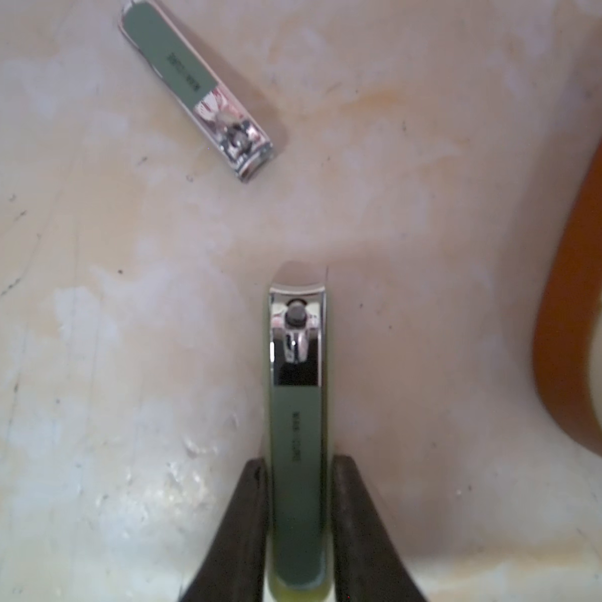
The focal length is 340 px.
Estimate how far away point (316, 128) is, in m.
0.101
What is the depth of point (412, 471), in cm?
10.2
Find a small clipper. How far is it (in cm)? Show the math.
Position in the image: (235, 132)
Endpoints: (178, 100), (212, 72)
Size in pixels = √((212 - 178)² + (100 - 72)²) = 44 px
Physical size ≈ 1.2 cm
Depth = focal length · physical size / size in pixels = 340 · 1.2 / 44 = 9.3 cm
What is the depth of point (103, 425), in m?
0.103
